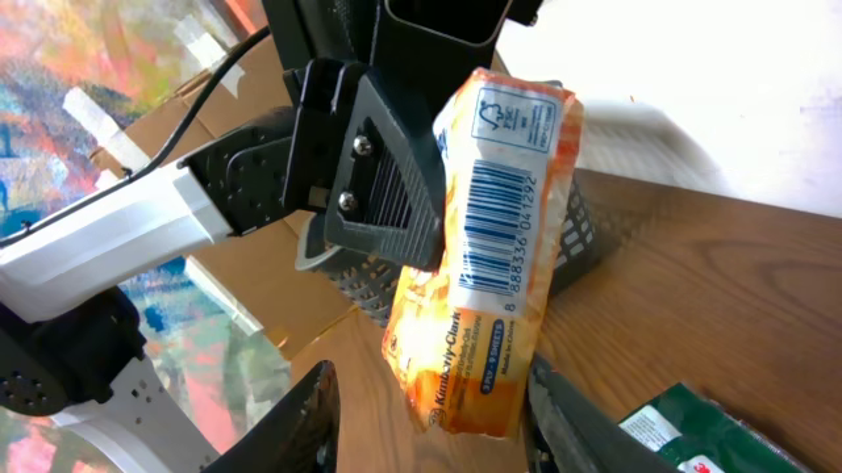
Query: If someone slid the green package over to the small orange-and-white Kleenex tissue pack, would it travel up or down in the frame?
(A) down (B) up
Result: (B) up
Query: If the small orange-and-white Kleenex tissue pack is the reference, is the green package farther from the camera or closer?
(A) farther (B) closer
Result: (A) farther
Query: Which side of the gripper jaws is the green package on in the image, right or left?
(A) right (B) left
Result: (A) right
Query: The small orange-and-white Kleenex tissue pack stays where it is. Does the green package need to be moved left or right to reach it?
(A) left (B) right
Result: (A) left
